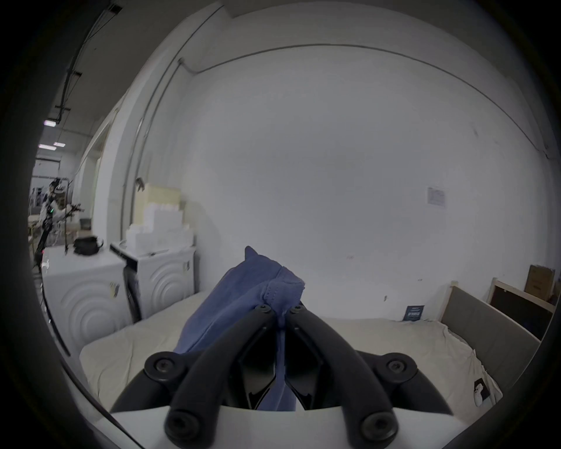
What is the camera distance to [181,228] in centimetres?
118.4

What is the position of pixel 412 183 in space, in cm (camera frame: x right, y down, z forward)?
(95.0, -30.2, 92.7)

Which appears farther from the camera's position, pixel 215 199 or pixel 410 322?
pixel 215 199

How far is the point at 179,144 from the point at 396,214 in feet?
7.459

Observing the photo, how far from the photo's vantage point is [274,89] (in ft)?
4.016

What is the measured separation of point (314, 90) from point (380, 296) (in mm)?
1765

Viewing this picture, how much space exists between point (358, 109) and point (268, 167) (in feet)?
2.922

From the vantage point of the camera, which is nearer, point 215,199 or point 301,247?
point 301,247

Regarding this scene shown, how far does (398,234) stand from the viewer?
975 mm

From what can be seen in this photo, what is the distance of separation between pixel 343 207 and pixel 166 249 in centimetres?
131.0

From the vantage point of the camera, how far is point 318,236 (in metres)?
1.144

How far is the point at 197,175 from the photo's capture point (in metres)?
1.464

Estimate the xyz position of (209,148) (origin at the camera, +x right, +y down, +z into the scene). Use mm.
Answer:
(-706, -749, 1427)

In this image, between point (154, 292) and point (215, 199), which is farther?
point (215, 199)

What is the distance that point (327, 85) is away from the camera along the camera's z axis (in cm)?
108.7

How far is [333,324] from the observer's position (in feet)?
3.188

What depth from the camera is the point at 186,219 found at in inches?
59.36

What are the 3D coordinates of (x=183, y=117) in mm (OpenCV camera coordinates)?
(-1238, -1372, 1576)

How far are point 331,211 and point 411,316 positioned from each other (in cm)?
108.1

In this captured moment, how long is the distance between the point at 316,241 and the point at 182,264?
3.442 ft

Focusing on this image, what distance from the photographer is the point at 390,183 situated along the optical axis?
0.986m
